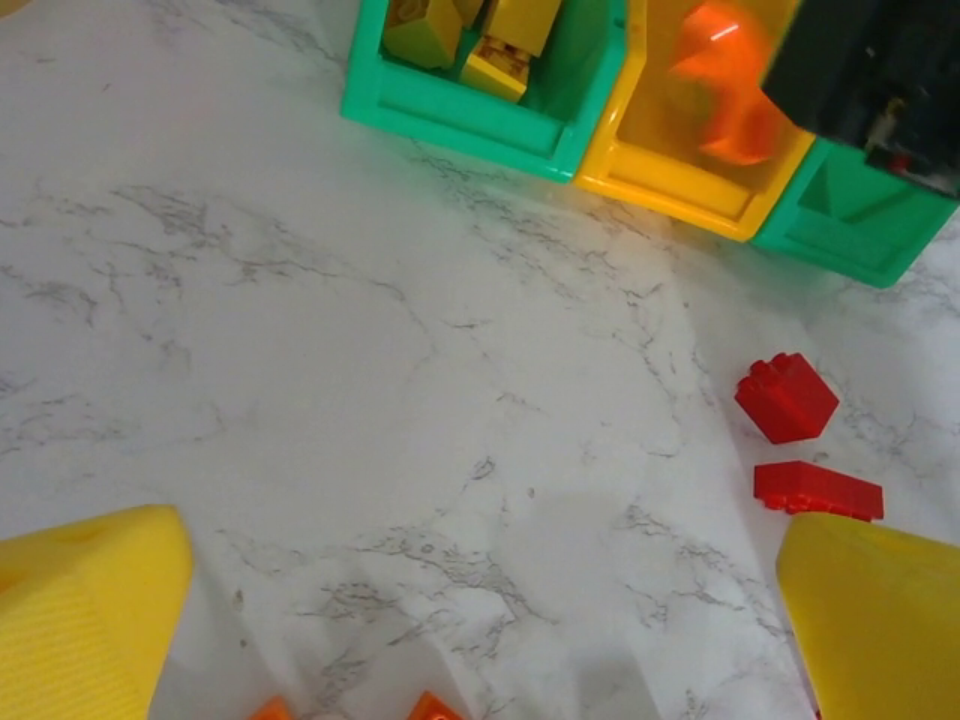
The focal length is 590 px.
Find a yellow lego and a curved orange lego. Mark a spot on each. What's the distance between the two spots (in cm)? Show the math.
Yellow lego: at (498, 68), depth ~ 29.8 cm
Curved orange lego: at (752, 131), depth ~ 33.5 cm
Difference in the image plane ~ 14.8 cm
Depth difference = 33.5 - 29.8 = 3.7 cm
Total distance = sqrt(difference in the image plane**2 + depth difference**2) = sqrt(14.8**2 + 3.7**2) = 15.3 cm
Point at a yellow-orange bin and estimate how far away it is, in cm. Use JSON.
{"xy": [645, 158], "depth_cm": 30.6}
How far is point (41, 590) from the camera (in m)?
0.07
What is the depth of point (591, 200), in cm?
34.7
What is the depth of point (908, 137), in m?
0.21
